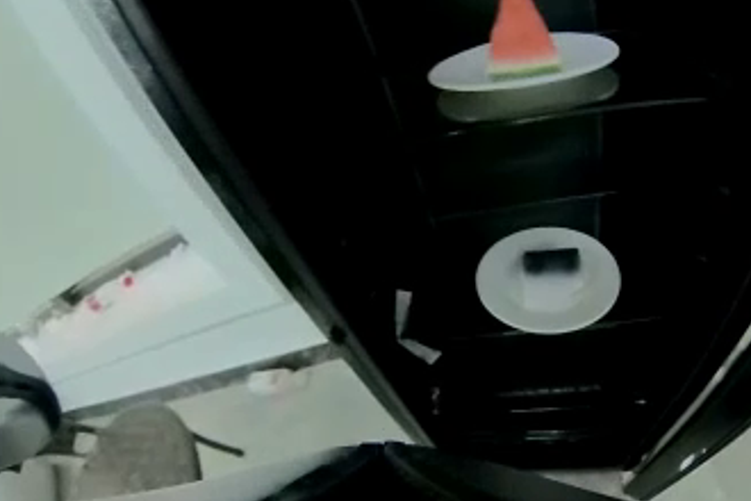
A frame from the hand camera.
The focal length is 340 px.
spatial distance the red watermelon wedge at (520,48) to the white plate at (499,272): 228 mm
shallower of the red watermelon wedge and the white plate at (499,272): the red watermelon wedge
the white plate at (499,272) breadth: 149 mm
